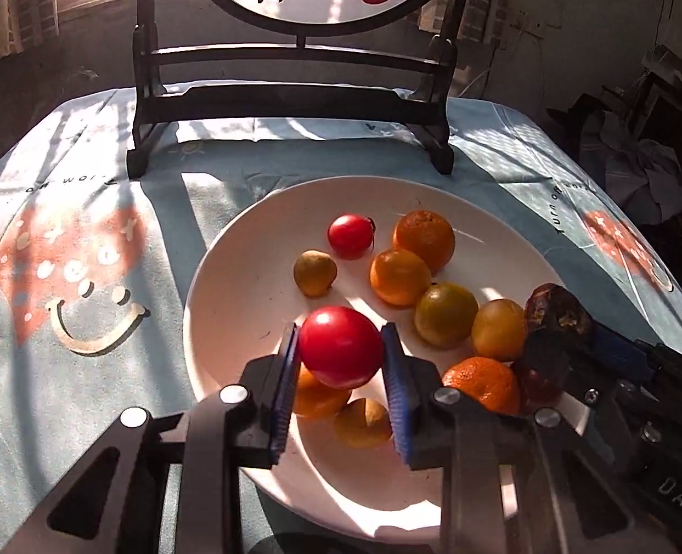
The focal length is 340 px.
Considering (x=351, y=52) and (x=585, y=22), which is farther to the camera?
(x=585, y=22)

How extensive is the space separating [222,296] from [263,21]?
0.287 meters

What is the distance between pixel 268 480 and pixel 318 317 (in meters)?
0.073

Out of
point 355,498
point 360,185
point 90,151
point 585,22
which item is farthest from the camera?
point 585,22

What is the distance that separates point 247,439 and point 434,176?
351 mm

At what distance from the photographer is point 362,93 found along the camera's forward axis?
349 mm

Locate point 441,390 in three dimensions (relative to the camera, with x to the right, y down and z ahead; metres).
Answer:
(0.026, 0.030, 0.083)

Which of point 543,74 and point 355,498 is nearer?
point 355,498

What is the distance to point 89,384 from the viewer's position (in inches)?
5.94

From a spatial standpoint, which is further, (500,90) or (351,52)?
(500,90)

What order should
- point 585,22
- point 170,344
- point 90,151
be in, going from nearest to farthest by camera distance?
point 170,344 → point 90,151 → point 585,22

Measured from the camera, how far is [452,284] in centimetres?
19.3

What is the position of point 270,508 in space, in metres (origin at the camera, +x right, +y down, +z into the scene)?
(-0.034, 0.114, 0.134)

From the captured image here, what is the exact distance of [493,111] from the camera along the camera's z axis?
0.525 m

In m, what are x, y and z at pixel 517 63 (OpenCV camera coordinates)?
(0.613, -0.716, 0.869)

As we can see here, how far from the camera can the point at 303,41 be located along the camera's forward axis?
290mm

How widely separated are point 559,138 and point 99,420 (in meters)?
1.314

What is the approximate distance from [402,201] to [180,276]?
0.603ft

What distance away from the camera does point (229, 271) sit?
0.647 feet

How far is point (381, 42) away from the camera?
80.3cm

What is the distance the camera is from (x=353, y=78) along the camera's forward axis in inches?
34.17

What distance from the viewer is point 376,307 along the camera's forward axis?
0.219 metres

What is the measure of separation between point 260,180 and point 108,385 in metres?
0.210
